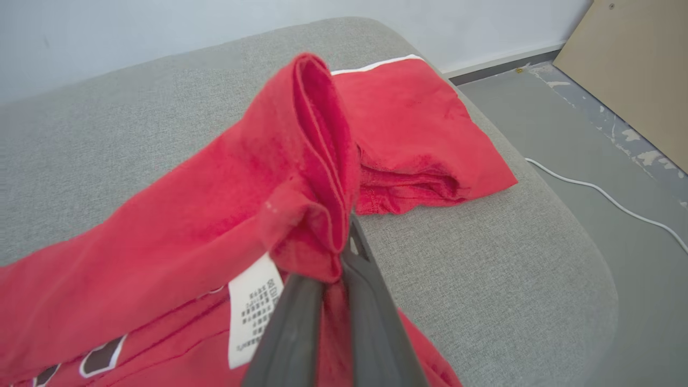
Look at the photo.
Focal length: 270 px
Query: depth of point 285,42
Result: 33.8 cm
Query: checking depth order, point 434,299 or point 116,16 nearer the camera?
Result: Point 434,299
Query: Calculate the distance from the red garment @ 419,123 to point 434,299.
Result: 13.5 cm
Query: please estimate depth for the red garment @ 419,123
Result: 21.1 cm
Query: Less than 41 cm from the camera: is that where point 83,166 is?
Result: Yes
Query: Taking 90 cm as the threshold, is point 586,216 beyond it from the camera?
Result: No
